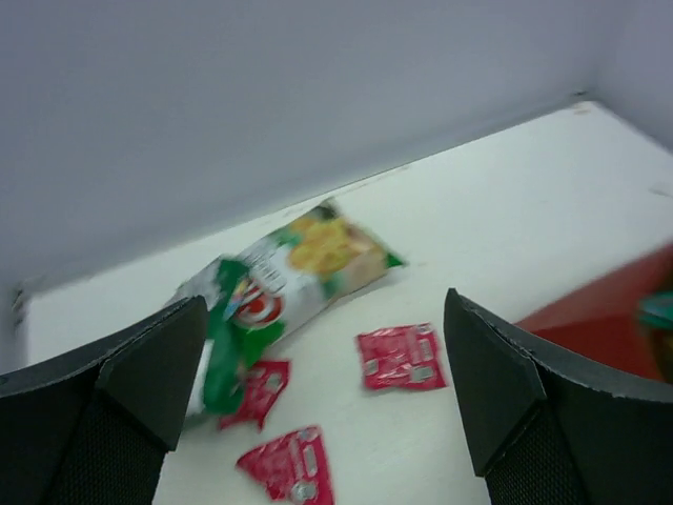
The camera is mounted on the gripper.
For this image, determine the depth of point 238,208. 70.8 cm
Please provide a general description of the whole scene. Two black gripper fingers extend over a white surface bordered by plain grey walls. Several small red packets with pale markings lie there, near green and white snack packaging that shows a yellow picture. A blurred reddish-brown object with a green patch is partly visible at the right edge.
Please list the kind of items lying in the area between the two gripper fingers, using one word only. Packets
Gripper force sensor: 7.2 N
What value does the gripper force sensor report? The gripper force sensor reports 7.2 N.
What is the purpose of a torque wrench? Tightening fasteners to a set torque
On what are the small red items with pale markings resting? On a white surface
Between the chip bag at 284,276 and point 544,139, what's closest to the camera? the chip bag at 284,276
